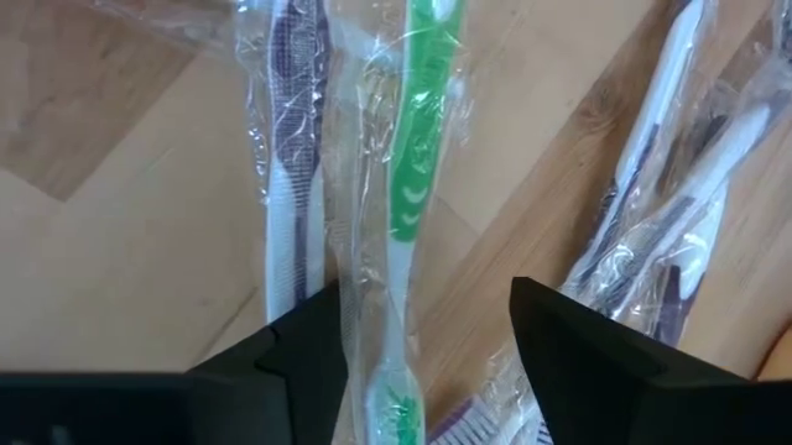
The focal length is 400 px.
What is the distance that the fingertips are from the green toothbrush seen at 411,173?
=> About 3.4cm
